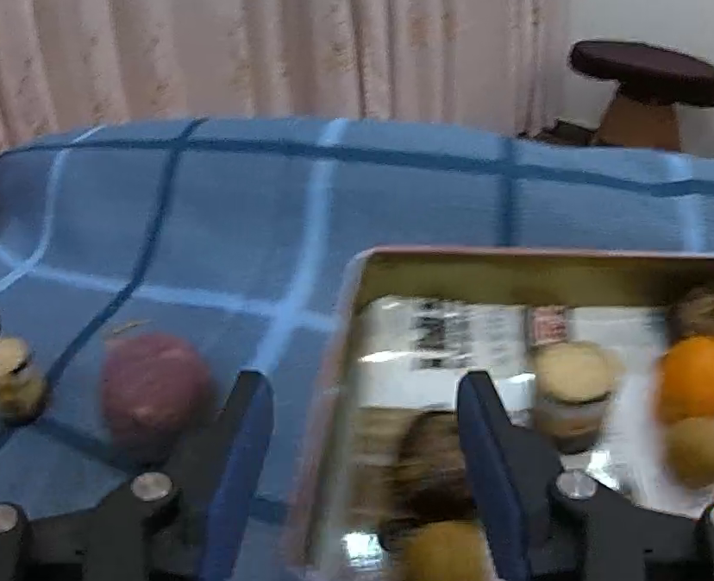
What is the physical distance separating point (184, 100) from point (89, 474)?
3.567 feet

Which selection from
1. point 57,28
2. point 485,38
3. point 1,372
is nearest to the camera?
point 1,372

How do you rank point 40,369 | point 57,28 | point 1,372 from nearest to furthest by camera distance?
point 1,372, point 40,369, point 57,28

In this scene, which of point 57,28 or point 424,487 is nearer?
point 424,487

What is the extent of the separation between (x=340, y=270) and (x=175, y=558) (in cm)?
22.1

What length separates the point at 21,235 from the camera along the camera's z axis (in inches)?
13.57

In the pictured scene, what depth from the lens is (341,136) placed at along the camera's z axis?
0.998ft

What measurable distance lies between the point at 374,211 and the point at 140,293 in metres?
0.14

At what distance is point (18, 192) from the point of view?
353 millimetres

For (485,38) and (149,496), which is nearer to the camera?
(149,496)

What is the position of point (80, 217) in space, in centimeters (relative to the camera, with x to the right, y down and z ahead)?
(-19.1, -4.8, 32.7)

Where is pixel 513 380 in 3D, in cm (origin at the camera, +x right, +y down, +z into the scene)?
(6.7, 3.9, 21.9)

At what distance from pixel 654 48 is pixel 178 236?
2172 mm

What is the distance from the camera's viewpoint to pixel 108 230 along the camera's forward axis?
0.32m

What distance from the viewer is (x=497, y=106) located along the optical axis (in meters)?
2.00

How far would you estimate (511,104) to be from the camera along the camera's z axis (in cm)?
206.4

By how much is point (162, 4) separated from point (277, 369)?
1.03 metres

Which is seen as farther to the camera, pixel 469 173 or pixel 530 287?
pixel 469 173

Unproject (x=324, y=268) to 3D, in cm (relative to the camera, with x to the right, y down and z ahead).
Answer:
(-1.7, -1.2, 28.4)

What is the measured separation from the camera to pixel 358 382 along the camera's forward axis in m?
0.22

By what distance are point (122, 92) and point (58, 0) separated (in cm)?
24.5

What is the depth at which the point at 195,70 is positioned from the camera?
1.09 metres

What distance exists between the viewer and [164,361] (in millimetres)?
179
